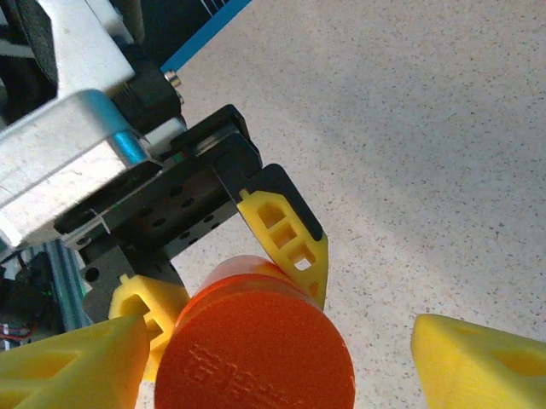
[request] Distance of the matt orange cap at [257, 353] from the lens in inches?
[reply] 3.1 in.
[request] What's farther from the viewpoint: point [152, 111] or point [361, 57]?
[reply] Point [361, 57].
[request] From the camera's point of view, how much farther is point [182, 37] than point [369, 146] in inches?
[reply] 11.8 in.
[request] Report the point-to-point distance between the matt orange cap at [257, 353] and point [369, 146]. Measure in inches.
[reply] 14.4 in.
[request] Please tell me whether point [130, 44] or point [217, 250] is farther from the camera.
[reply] Point [217, 250].
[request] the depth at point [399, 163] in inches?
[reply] 15.0 in.
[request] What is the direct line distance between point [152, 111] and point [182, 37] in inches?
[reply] 28.1 in.
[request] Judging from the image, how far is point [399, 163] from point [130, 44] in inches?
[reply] 13.3 in.
